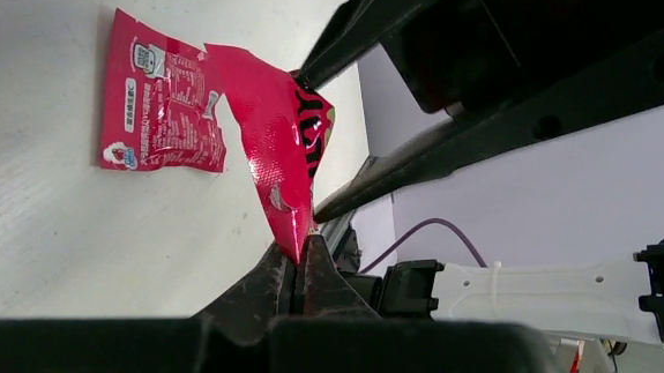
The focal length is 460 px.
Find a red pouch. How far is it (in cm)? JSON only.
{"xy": [162, 92], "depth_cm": 29.0}
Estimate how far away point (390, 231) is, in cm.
83.7
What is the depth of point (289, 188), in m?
0.12
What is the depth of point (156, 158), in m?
0.29
